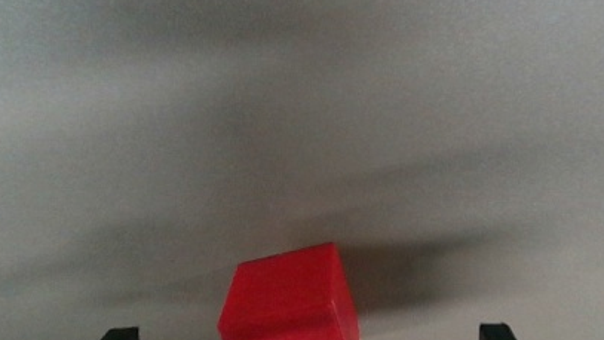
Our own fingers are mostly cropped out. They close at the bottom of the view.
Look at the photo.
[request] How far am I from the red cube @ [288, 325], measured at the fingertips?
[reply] Around 0.8 centimetres to the red cube @ [288, 325].
